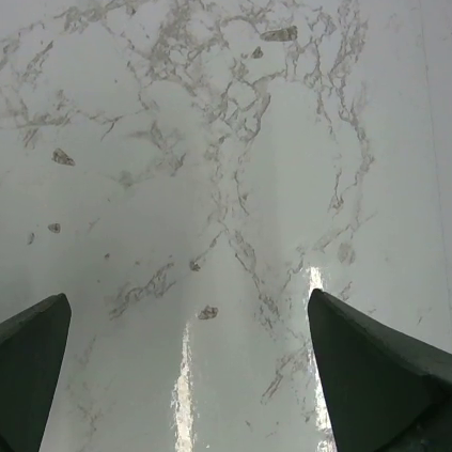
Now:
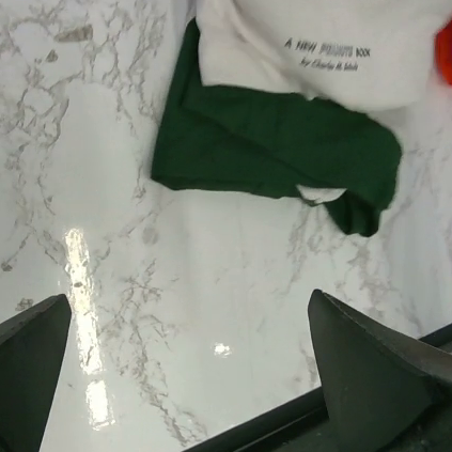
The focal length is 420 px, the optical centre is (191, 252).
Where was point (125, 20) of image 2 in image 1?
[328, 25]
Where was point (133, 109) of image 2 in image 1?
[333, 112]
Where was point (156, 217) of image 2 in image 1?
[353, 233]
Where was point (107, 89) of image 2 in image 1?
[308, 89]
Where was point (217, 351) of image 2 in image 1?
hidden
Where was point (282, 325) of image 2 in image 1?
out of view
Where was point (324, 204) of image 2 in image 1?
out of view
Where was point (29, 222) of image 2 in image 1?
[222, 220]
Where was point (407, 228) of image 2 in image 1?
out of view
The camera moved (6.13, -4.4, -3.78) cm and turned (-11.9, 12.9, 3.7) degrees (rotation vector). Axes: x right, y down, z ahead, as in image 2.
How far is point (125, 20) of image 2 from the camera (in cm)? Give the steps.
In image 1: (328, 25)
Lens distortion: small
With the camera's turn undone = (328, 25) rotated by (11.9, -12.9, -3.7) degrees = (222, -96)
Disparity in y = -96 - 20 = -116 px
Pixels from centre = -96 - 252 = -348 px
Depth = (focal length · move down - pixels from centre · move ahead) / disparity = (420 · (-4.4) - (-348) · (-3.78)) / (-116) = (-1848 - 1315.44) / (-116) = -3163.44 / (-116) = 27.3 cm
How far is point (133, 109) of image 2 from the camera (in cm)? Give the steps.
In image 1: (333, 112)
Lens distortion: small
With the camera's turn undone = (333, 112) rotated by (11.9, -12.9, -3.7) degrees = (229, 9)
Disparity in y = 9 - 109 = -100 px
Pixels from centre = 9 - 252 = -243 px
Depth = (focal length · move down - pixels from centre · move ahead) / disparity = (420 · (-4.4) - (-243) · (-3.78)) / (-100) = (-1848 - 918.54) / (-100) = -2766.54 / (-100) = 27.7 cm
